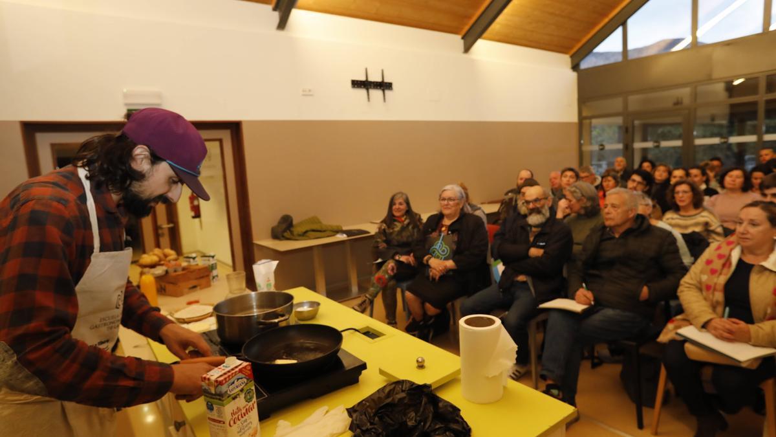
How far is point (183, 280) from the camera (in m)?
2.855
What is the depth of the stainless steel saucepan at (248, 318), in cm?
148.1
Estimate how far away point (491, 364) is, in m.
1.154
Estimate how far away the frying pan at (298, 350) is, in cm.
131.7
